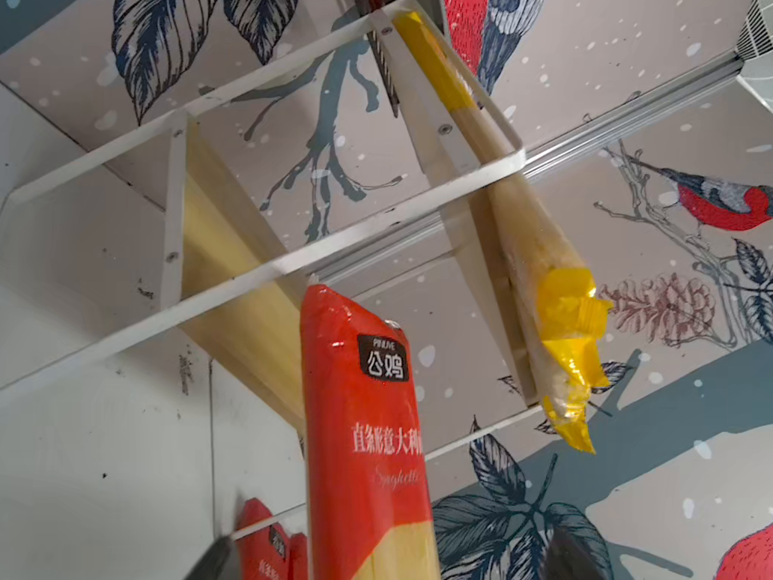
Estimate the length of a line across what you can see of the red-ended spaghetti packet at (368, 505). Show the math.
Real span ≈ 5.8 cm
Edges: (309, 508), (429, 503)
Span in the image = √((429 − 309)² + (508 − 503)²) = 120 px
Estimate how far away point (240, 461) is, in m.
0.595
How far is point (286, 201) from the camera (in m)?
0.811
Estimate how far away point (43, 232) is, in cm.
43.4
